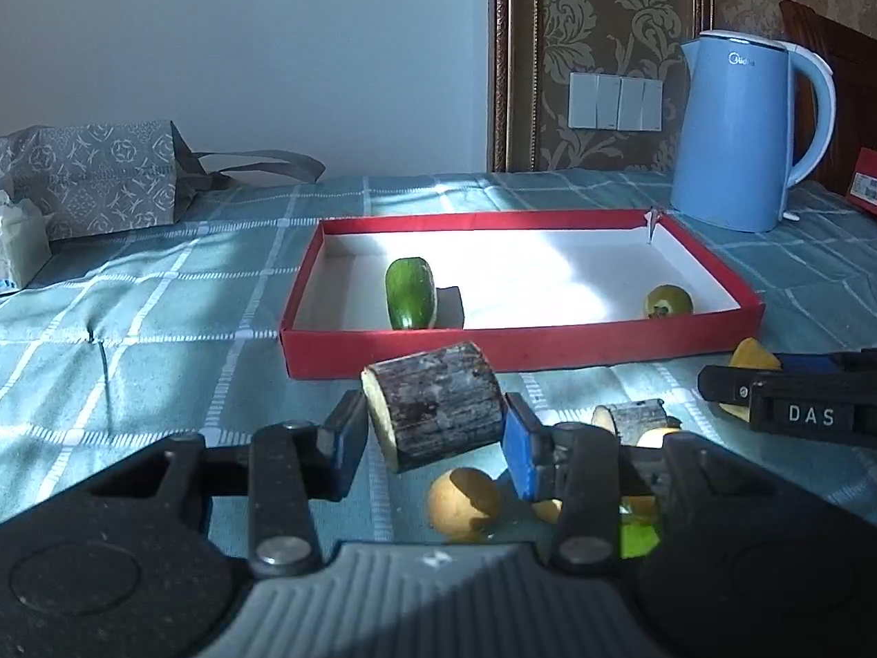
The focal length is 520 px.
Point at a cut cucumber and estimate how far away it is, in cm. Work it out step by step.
Position in the image: (411, 292)
Edge pixels: (386, 295), (435, 291)
Size in the image = sqrt((435 - 386)**2 + (295 - 291)**2) = 49 px
True size ~ 3.2 cm
Distance = focal length * true size / size in the image = 520 * 3.2 / 49 = 34.0 cm
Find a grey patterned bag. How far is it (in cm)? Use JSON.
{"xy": [97, 180], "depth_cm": 48.3}
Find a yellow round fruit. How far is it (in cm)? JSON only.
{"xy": [465, 497], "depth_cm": 19.1}
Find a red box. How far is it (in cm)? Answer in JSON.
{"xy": [569, 267], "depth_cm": 42.4}
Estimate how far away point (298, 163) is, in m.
0.634
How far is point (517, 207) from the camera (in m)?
0.572
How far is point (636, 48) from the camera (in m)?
0.736
